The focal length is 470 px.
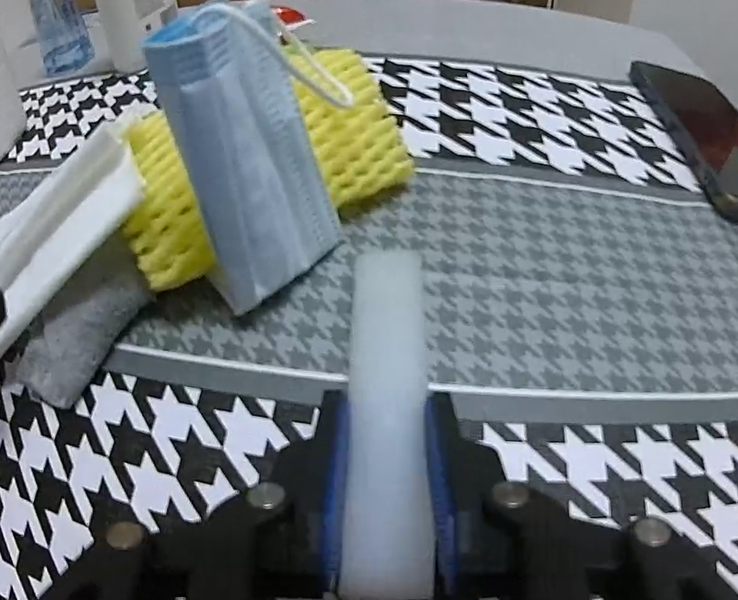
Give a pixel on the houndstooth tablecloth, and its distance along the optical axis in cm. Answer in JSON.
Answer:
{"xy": [655, 493], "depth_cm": 11.1}

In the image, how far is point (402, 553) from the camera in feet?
0.339

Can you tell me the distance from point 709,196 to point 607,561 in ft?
0.687

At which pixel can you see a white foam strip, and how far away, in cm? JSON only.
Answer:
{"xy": [385, 362], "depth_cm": 13.3}

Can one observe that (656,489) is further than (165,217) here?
No

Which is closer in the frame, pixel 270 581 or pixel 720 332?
pixel 270 581

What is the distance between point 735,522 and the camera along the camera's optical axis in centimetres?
10.0

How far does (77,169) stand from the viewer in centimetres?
12.5

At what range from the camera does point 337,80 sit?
6.54 inches

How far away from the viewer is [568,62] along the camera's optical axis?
286mm

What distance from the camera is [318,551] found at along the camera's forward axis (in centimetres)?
7.1

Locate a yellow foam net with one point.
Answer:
(339, 146)

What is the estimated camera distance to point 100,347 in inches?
5.56

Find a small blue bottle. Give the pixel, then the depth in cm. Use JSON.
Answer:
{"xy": [58, 23], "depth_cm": 29.2}

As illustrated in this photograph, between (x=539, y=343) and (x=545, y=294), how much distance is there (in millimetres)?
21

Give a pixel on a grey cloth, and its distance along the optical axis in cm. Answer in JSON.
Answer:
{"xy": [78, 331], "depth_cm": 13.6}

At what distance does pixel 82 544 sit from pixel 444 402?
0.113 metres

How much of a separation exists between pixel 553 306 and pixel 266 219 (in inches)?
3.89

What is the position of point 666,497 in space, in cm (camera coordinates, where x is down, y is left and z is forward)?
(5.9, -8.6, 10.9)

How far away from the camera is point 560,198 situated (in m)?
0.190

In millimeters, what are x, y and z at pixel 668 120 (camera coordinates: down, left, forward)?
(-107, -180, 228)

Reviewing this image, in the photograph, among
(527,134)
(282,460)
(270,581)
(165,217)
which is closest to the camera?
(270,581)

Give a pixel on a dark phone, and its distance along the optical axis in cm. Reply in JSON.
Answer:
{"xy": [724, 146], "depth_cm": 20.3}
